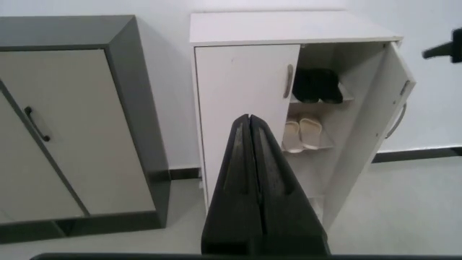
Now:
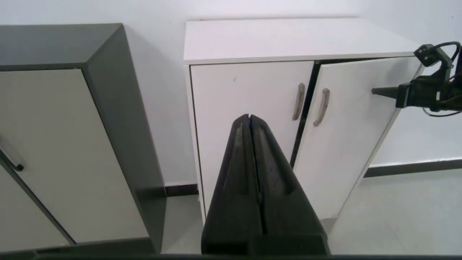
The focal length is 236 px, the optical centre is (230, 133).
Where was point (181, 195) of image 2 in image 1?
[184, 178]
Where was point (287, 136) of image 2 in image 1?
[280, 113]
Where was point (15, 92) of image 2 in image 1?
[48, 69]
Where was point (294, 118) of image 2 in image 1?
[284, 96]
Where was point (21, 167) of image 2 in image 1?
[48, 138]
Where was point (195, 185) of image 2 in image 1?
[199, 169]
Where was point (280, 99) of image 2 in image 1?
[272, 78]
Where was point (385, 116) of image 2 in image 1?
[367, 97]
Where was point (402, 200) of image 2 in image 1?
[392, 184]
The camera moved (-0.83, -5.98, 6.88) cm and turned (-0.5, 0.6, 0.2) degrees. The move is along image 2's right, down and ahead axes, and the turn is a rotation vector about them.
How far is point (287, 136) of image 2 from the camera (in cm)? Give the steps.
Same point in image 1: (280, 113)
Lens distortion: small
Without the rotation = (280, 113) rotated by (0.5, -0.6, -0.2) degrees = (277, 111)
Parallax in y = 111 − 136 = -25 px
Pixels from centre = 111 − 133 = -22 px
Depth = (focal length × move down − pixels from centre × move ahead) / parallax = (236 × (-5.98) − (-22) × 6.88) / (-25) = (-1411.28 − (-151.36)) / (-25) = -1259.92 / (-25) = 50.4 cm
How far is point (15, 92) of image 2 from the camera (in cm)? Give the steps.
Same point in image 1: (48, 69)
Lens distortion: small
Without the rotation = (48, 69) rotated by (0.5, -0.6, -0.2) degrees = (43, 67)
Parallax in x = 43 − 15 = 28 px
Pixels from centre = 43 − 230 = -187 px
Depth = (focal length × move right − pixels from centre × move ahead) / parallax = (236 × (-0.83) − (-187) × 6.88) / 28 = (-195.88 − (-1286.56)) / 28 = 1090.68 / 28 = 39.0 cm
